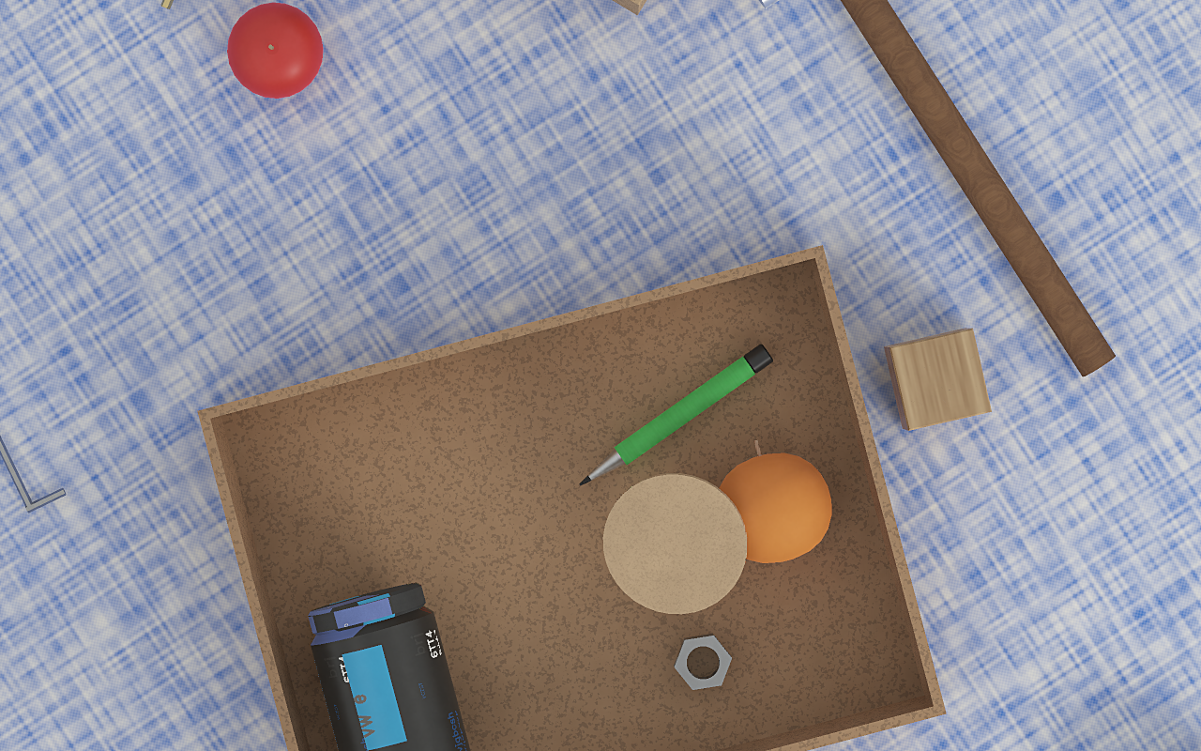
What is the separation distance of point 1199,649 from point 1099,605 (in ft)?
0.23

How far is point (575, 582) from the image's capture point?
2627mm

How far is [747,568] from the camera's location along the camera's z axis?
262.7 centimetres

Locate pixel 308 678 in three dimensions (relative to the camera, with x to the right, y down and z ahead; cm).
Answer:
(-18.6, 19.3, 262.8)

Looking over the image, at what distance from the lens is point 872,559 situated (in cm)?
262.7

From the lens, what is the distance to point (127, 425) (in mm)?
2628

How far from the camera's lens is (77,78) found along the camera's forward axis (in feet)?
8.61

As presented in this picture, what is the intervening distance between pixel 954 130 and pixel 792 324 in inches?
6.31

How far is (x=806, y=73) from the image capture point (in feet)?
8.61

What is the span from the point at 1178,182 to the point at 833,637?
14.29 inches

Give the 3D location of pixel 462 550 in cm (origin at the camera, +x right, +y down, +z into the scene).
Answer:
(-8.8, 11.1, 262.6)

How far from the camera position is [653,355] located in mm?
2624

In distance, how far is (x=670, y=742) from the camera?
262.8cm

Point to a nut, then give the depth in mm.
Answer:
[707, 680], 2611 mm

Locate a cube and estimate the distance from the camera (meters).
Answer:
[937, 378], 2.574 meters

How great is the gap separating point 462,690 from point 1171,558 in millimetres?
459
